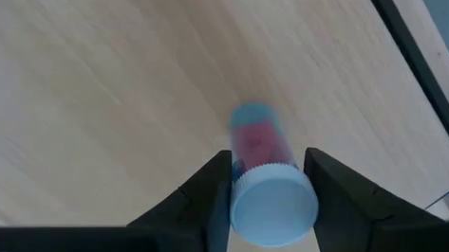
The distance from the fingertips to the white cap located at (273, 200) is 2.5 cm.
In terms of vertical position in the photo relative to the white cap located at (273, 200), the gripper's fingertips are further up.
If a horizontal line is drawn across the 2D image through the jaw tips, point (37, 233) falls below it.
